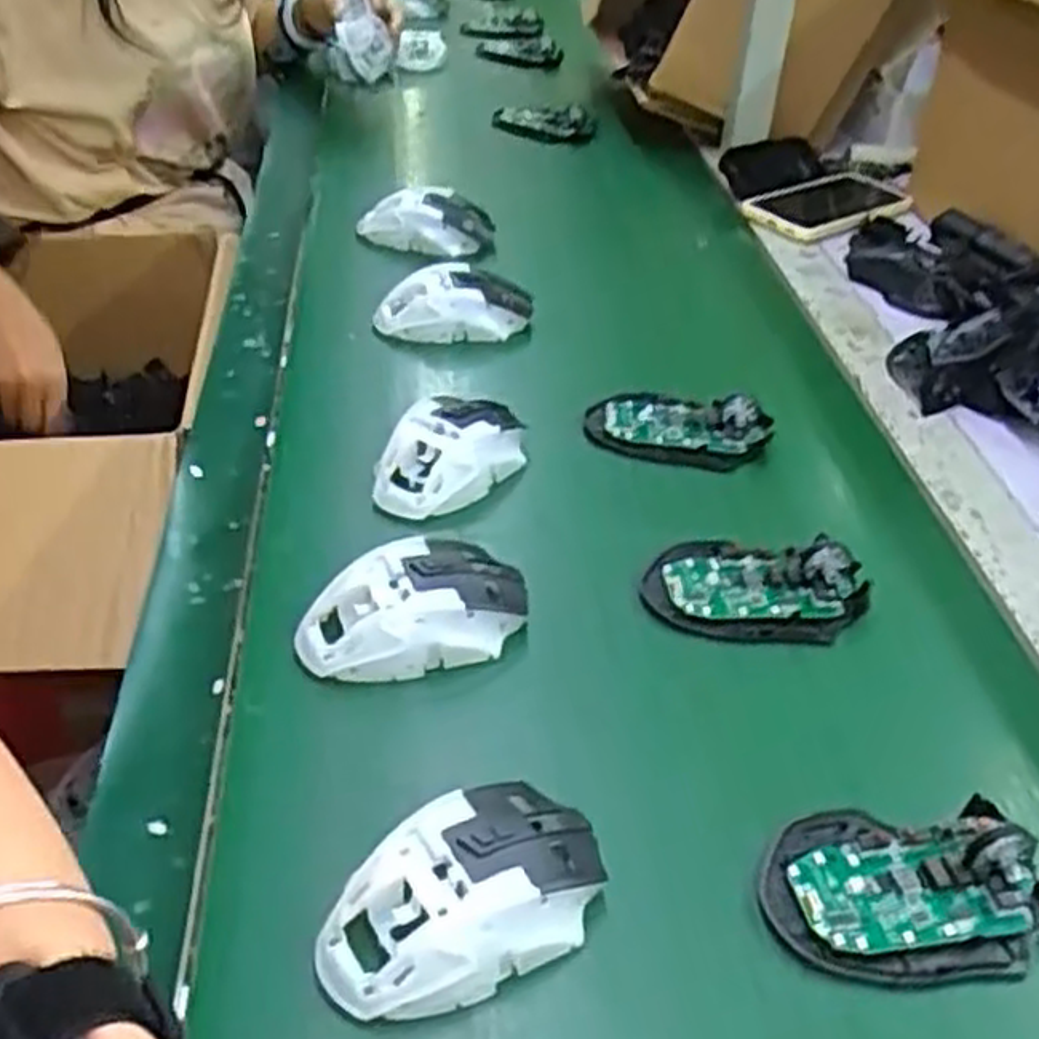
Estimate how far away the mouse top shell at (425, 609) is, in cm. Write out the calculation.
Edges: (293, 637), (526, 582)
Real span ≈ 12.0 cm
Span in the image = √((526 - 293)² + (637 - 582)²) = 239 px
Focal length ≈ 1090 px
Distance from the camera = focal length · real span / span in the image = 1090 · 12.0 / 239 = 54.7 cm
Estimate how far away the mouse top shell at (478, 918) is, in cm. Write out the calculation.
Edges: (316, 978), (591, 827)
Real span ≈ 12.1 cm
Span in the image = √((591 - 316)² + (978 - 827)²) = 314 px
Distance from the camera = focal length · real span / span in the image = 1090 · 12.1 / 314 = 42.0 cm
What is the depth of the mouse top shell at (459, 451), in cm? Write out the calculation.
Edges: (378, 459), (527, 459)
Real span ≈ 9.2 cm
Span in the image = 527 - 378 = 149 px
Distance from the camera = focal length · real span / span in the image = 1090 · 9.2 / 149 = 67.3 cm
